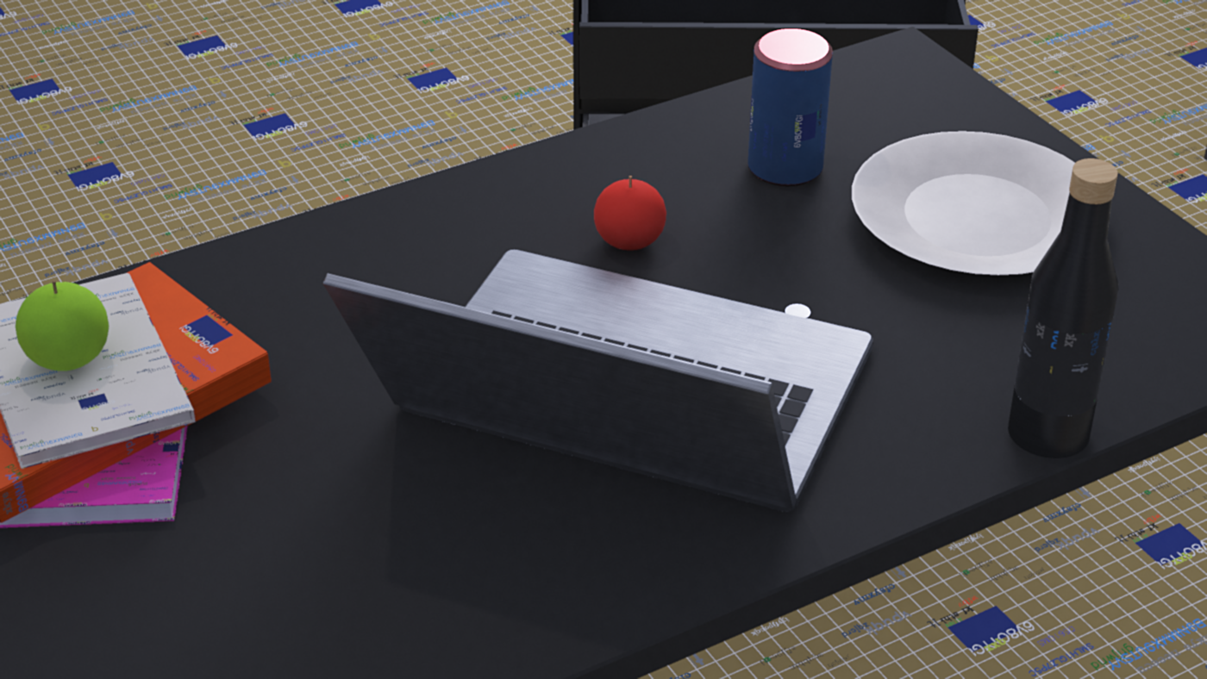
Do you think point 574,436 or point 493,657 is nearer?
point 493,657

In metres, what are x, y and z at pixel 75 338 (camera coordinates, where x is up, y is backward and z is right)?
(0.001, -1.479, -0.373)

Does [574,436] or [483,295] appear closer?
[574,436]

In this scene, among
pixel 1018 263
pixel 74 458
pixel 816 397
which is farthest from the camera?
pixel 1018 263

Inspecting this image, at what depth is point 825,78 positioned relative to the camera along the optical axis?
5.764 feet

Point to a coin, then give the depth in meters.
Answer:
(798, 310), 1.667 meters

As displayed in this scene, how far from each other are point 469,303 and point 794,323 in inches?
10.10

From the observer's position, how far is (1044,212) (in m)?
1.775

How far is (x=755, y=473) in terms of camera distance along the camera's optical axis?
143.7cm

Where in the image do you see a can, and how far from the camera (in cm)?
(789, 107), 175.9 cm

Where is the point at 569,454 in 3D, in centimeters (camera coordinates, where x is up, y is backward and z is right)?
(-8.4, -152.8, -2.5)

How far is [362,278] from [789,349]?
1.166 feet

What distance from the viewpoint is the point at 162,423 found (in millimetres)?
1478

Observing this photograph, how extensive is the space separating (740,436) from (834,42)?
1.428 metres

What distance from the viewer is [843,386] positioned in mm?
1576

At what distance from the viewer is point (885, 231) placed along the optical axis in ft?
5.683

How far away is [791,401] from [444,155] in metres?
2.080

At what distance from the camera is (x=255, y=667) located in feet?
4.471

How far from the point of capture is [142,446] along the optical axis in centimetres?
150.5
